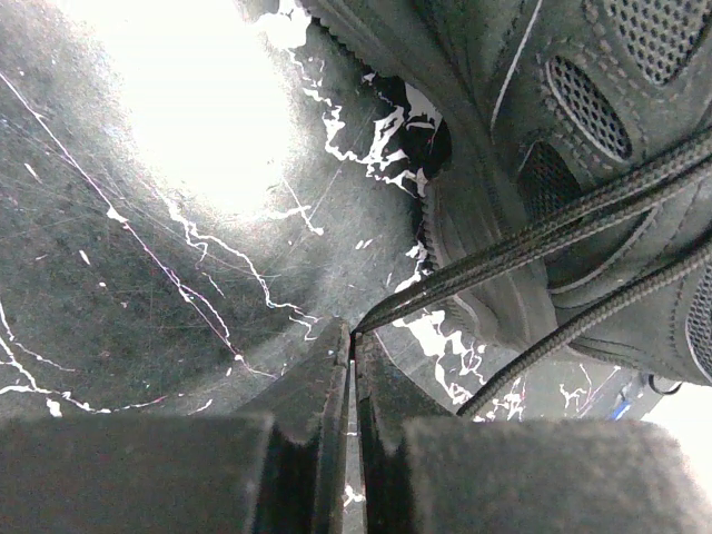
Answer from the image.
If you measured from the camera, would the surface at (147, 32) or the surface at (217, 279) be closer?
The surface at (147, 32).
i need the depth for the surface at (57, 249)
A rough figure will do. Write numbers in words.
Eleven centimetres.
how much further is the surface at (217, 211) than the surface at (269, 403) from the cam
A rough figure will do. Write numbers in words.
Five centimetres.
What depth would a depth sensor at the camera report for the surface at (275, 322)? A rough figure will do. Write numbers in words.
Sixteen centimetres.
